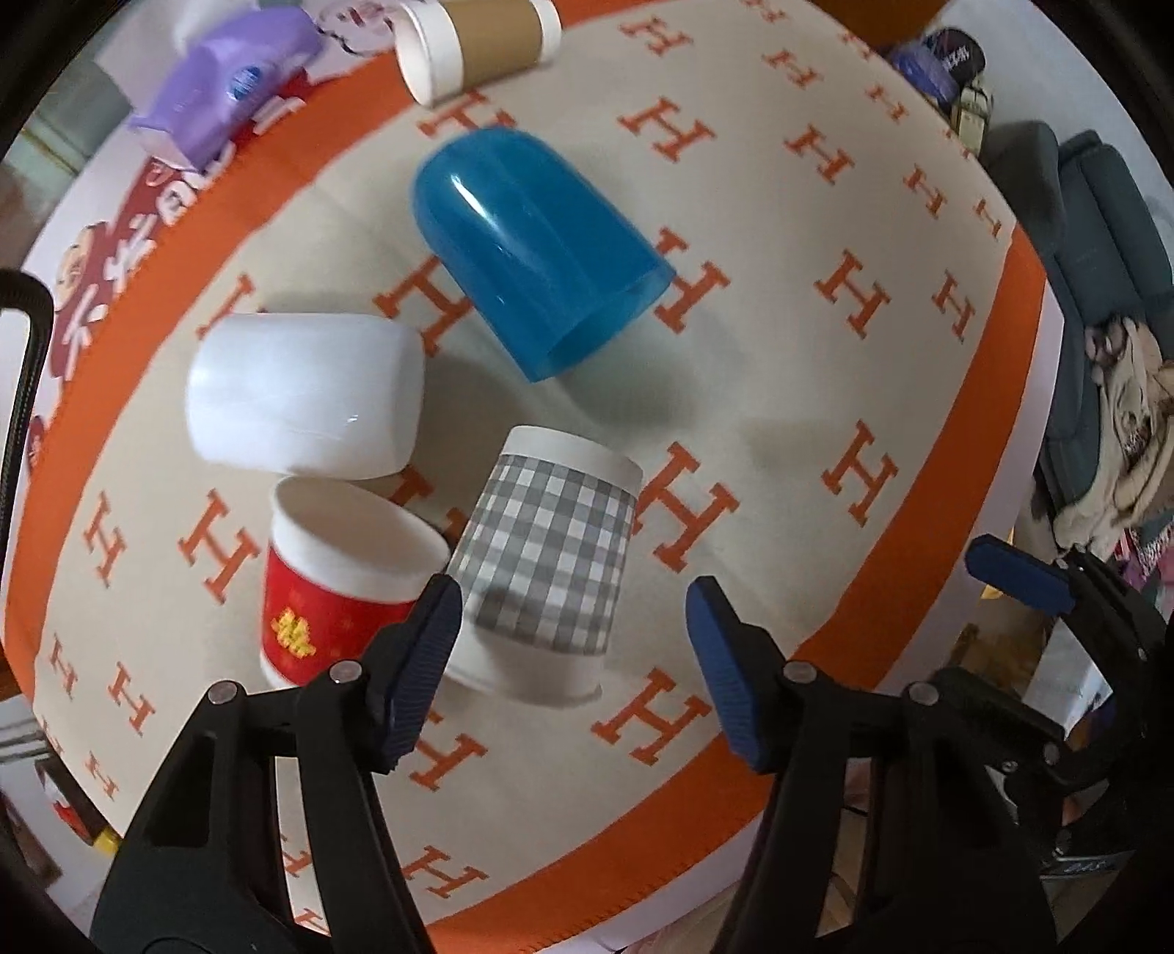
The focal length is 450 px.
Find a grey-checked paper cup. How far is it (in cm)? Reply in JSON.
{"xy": [547, 561], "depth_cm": 13.9}
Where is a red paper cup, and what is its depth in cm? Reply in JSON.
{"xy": [334, 587], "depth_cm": 12.9}
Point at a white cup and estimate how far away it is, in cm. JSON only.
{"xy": [308, 392], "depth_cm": 14.0}
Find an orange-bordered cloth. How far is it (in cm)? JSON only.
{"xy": [843, 366], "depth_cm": 22.1}
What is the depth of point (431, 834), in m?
0.185
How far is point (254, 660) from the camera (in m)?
0.181
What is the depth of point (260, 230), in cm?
19.0
